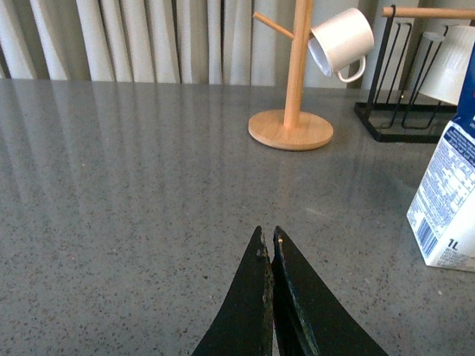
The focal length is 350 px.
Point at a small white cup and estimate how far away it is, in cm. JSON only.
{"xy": [342, 42], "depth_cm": 43.7}
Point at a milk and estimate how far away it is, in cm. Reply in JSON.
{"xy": [465, 197], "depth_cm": 26.1}
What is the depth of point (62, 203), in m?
0.36
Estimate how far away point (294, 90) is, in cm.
48.3
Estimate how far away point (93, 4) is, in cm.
65.0
